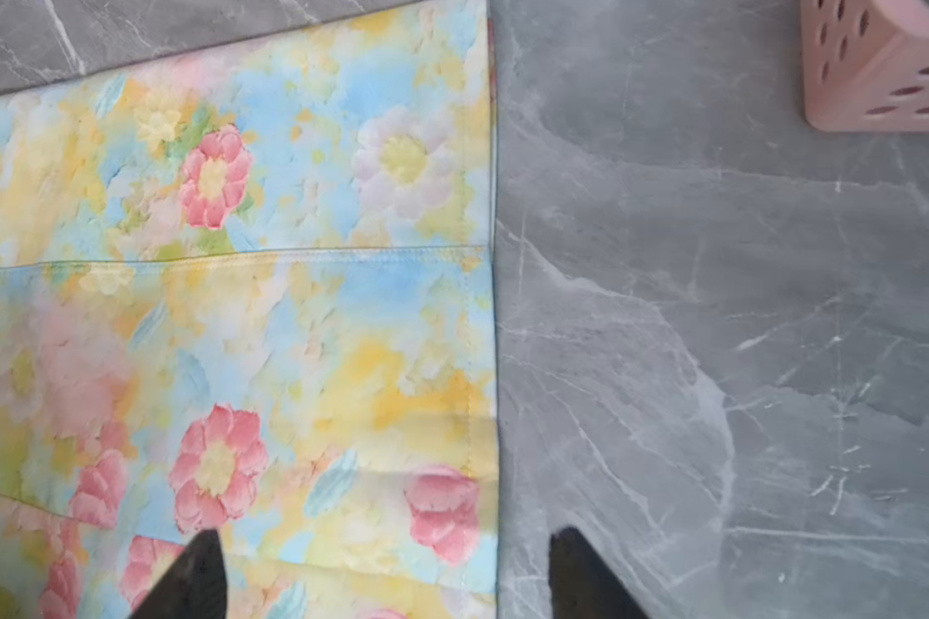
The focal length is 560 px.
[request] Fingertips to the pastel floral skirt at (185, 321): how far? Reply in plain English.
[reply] Straight-line range from the fingertips to the pastel floral skirt: 0.213 metres.
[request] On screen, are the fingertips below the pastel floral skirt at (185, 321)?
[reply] Yes.
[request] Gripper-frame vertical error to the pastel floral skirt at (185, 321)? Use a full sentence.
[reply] The gripper's vertical error to the pastel floral skirt at (185, 321), expressed in its own frame, is 0.074 metres down.
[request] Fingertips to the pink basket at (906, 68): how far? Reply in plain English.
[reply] Straight-line range from the fingertips to the pink basket: 0.202 metres.
